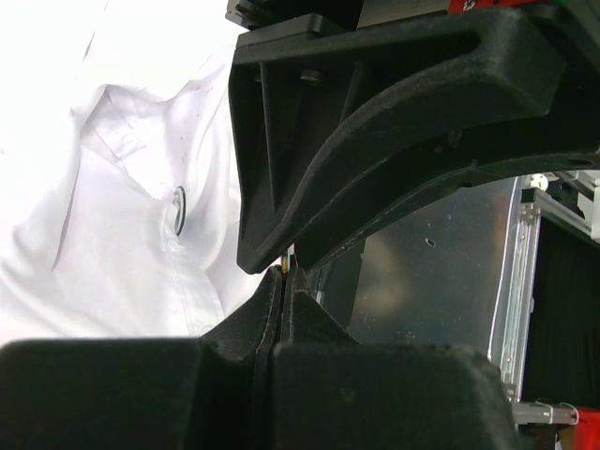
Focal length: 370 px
Prompt: Guess how far the surface at x=106, y=99 is from the lens. Measure in mm. Digits only.
Response: 349

Prompt: For this image, determine the depth of the surface at x=340, y=31. Measure in mm. Digits only.
Response: 94

Prompt: How far back from the lens is the surface at x=539, y=287? Measure in mm. Digits only.
Response: 766

Prompt: What distance is the surface at x=342, y=262 from the camera at? Measure in mm. Digits only.
Response: 494

Prompt: Guess how far the surface at x=182, y=242 is from the lens. Measure in mm. Digits only.
Response: 303

Prompt: Tell me the distance from the viewpoint to the surface at x=562, y=361. Measure in mm. Digits only.
Response: 807

Prompt: How far back from the lens is the surface at x=469, y=150? Measure in mm. Digits only.
Response: 101

Prompt: If you measured straight from the surface at x=562, y=361 to the surface at x=539, y=287 with a ruler, what would you get? Measure in mm. Digits only.
Response: 193

